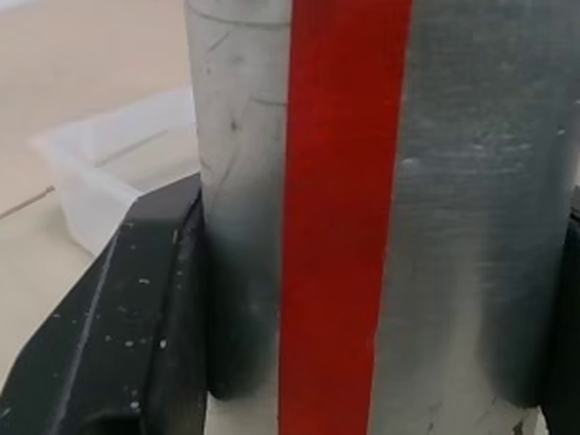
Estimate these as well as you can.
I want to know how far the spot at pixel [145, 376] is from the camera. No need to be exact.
Approximately 6 centimetres.
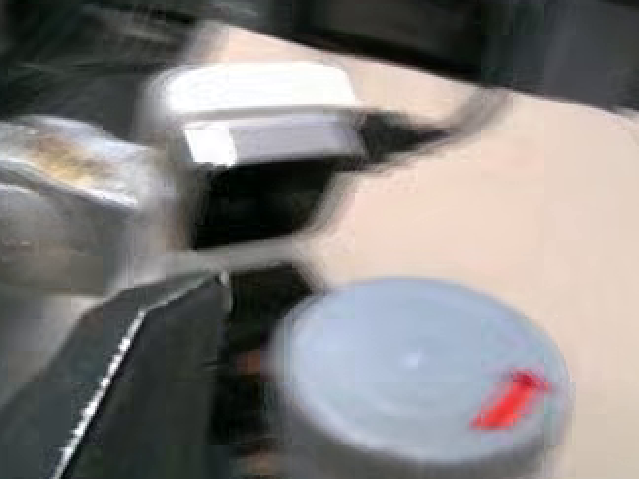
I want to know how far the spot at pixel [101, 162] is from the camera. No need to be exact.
Approximately 29 centimetres.
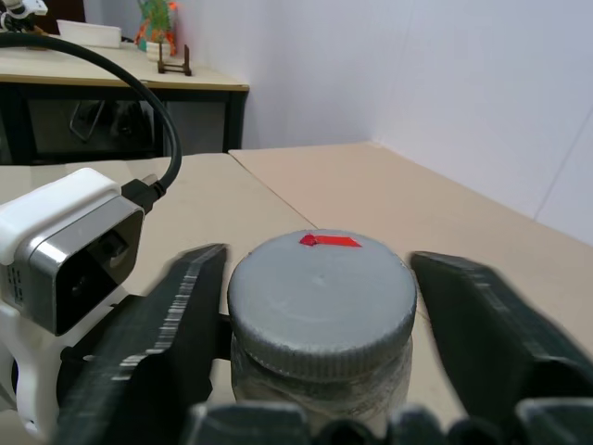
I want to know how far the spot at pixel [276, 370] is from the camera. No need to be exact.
Approximately 7 centimetres.
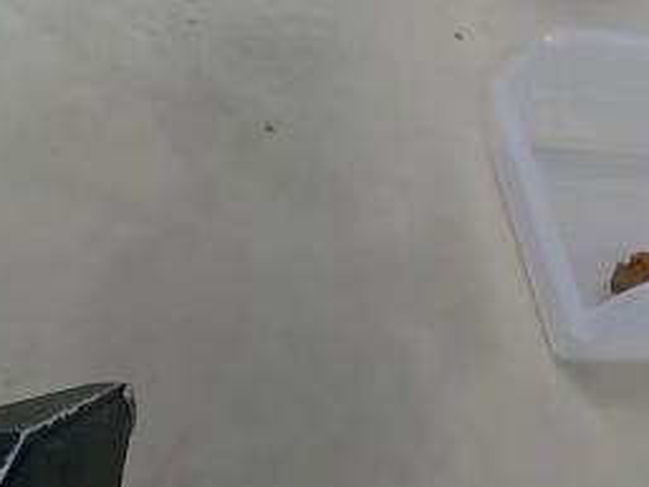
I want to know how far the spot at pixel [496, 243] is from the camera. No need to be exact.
Approximately 31 centimetres.
